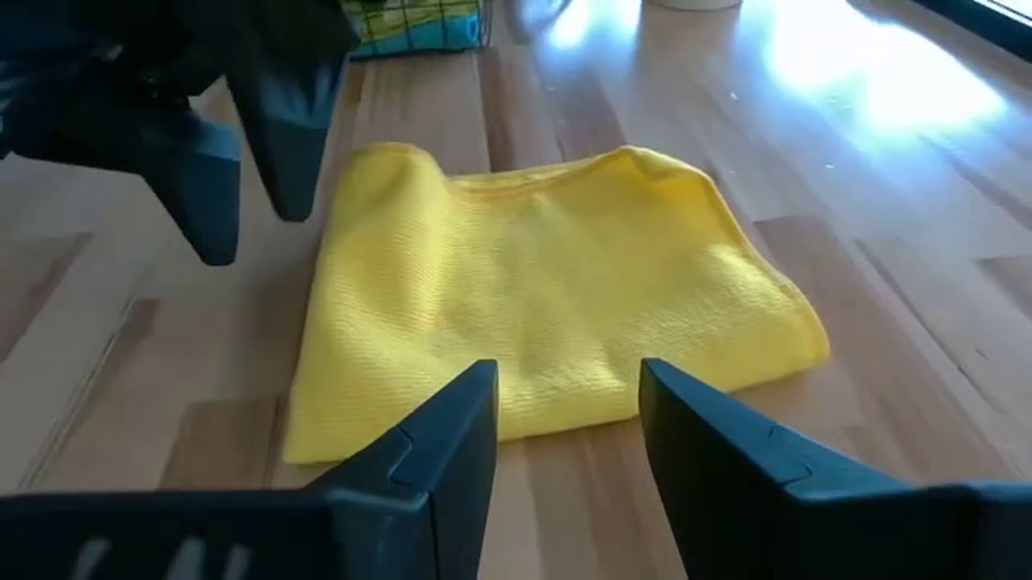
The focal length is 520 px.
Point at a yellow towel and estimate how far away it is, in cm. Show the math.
Position in the image: (571, 268)
Edge pixels: (311, 307), (759, 254)
Span in the image = √((759 - 311)² + (307 - 254)²) = 451 px
Real span ≈ 19.9 cm
Depth = focal length × real span / span in the image = 520 × 19.9 / 451 = 22.9 cm
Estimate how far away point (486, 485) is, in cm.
9.0
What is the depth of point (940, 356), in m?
0.213
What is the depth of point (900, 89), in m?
0.370
